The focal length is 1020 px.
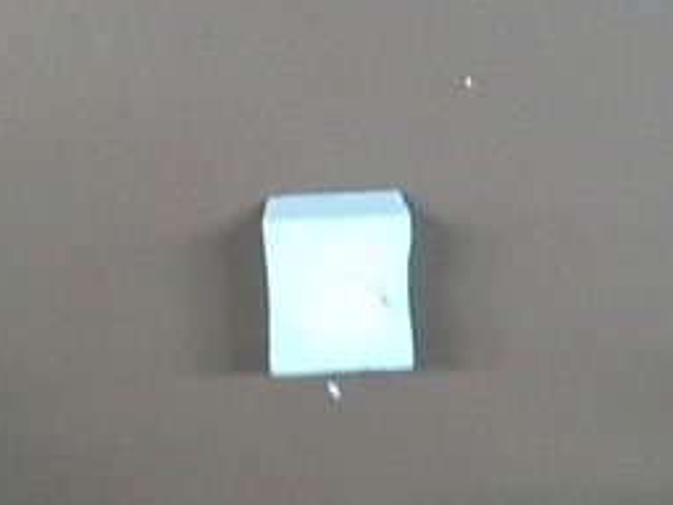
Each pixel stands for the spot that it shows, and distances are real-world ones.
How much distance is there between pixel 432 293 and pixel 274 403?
8.8 cm

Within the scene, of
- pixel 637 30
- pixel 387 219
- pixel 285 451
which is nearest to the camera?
pixel 387 219

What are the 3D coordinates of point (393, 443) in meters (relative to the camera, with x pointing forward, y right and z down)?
(0.473, 0.026, 0.089)

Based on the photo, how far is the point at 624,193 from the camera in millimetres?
453

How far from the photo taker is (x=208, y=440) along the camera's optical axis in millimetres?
470

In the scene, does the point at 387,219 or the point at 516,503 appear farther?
the point at 516,503

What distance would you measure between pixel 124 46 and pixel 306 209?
0.105 meters

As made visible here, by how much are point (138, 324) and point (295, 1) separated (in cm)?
15.8

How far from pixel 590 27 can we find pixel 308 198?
138 millimetres

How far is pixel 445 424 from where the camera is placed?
0.472 m

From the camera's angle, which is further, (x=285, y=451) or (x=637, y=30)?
(x=285, y=451)

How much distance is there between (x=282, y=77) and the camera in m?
0.437

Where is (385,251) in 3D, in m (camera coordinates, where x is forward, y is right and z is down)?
(0.392, 0.018, 0.000)

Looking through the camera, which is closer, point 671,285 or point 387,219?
point 387,219

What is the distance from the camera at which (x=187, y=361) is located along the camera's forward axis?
0.461 metres

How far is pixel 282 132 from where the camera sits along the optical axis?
1.451ft

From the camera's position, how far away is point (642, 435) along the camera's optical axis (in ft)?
1.565

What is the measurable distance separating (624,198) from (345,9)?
0.481 ft

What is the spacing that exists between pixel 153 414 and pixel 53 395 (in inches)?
1.84

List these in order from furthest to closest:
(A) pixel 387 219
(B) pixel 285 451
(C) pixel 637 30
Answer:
(B) pixel 285 451 > (C) pixel 637 30 > (A) pixel 387 219

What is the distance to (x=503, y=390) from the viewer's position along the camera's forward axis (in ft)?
1.542

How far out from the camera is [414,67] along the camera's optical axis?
43.9 cm

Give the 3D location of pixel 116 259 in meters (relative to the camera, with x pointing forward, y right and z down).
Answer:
(0.450, -0.098, 0.003)
